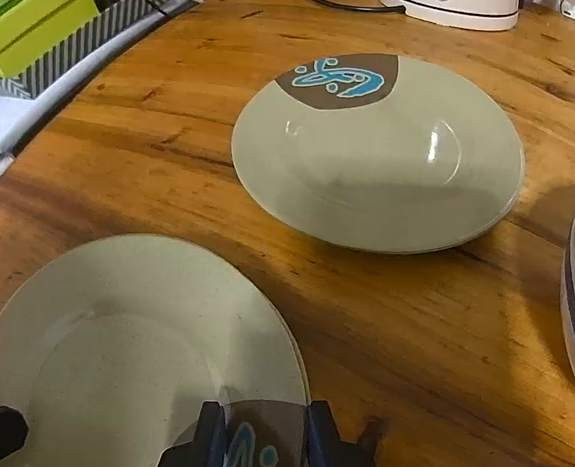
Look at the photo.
Relative to the camera, the spot at (x=234, y=375) sits at a depth of 0.126 meters.
Behind the spot at (x=239, y=323), at a greater camera distance, sits the spot at (x=367, y=13), by 0.188 meters.
From the viewpoint of this photo, the spot at (x=508, y=153) is 0.174 meters away.
Of the spot at (x=1, y=57) and the spot at (x=285, y=191), nearest the camera position is the spot at (x=285, y=191).
As far as I can tell, the spot at (x=67, y=0) is 0.356 meters from the camera.
